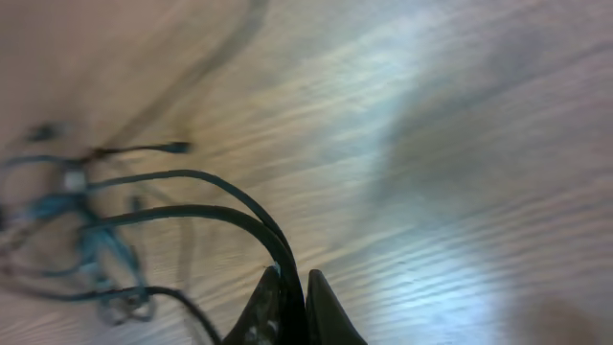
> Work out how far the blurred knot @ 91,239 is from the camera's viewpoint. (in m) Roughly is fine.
The depth of the blurred knot @ 91,239 is 0.40 m.
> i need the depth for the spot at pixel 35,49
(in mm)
From the viewpoint of this photo, the spot at pixel 35,49 is 361 mm away.
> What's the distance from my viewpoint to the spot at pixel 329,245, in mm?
The camera is separated from the spot at pixel 329,245 by 301 mm.
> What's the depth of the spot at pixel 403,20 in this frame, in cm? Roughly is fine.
The distance from the camera to the spot at pixel 403,20 is 24 cm.
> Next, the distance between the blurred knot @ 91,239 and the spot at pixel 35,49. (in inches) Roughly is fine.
As the crow flies, the blurred knot @ 91,239 to the spot at pixel 35,49 is 9 in.
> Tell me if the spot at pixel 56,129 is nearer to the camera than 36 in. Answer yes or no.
yes
